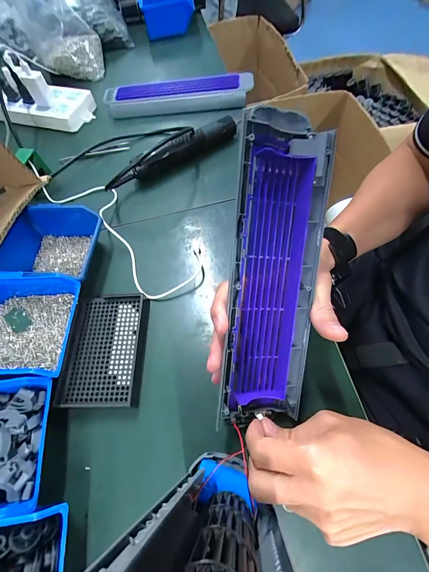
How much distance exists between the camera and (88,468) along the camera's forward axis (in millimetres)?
295

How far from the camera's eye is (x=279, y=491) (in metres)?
0.207

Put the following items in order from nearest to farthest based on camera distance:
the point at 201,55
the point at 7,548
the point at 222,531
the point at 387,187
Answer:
the point at 222,531, the point at 7,548, the point at 387,187, the point at 201,55

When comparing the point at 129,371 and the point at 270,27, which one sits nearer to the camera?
the point at 129,371

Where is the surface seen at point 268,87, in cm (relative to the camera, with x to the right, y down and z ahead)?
(26.9, -99.6, 138.8)

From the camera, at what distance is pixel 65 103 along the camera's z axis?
56.2cm

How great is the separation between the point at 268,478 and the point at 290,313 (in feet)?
0.458

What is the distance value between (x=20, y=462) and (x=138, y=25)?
1078mm

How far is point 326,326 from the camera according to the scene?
234 mm

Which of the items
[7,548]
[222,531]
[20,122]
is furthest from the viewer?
[20,122]

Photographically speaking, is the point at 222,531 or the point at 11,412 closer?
the point at 222,531

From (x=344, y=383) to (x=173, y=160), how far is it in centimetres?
43.2

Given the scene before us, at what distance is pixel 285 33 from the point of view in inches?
55.53

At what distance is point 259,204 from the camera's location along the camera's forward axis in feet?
0.808

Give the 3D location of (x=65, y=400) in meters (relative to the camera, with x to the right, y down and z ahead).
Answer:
(-0.168, 0.129, 0.313)

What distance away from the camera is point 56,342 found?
33.8cm

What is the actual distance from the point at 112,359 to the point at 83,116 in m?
0.522

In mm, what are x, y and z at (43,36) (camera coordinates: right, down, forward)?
(-371, -541, 600)

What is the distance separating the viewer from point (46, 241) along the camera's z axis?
429 millimetres

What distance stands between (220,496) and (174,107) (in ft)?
2.100

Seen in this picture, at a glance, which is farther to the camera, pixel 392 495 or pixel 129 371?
pixel 129 371

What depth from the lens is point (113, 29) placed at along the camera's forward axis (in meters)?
0.687

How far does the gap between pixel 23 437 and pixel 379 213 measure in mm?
491
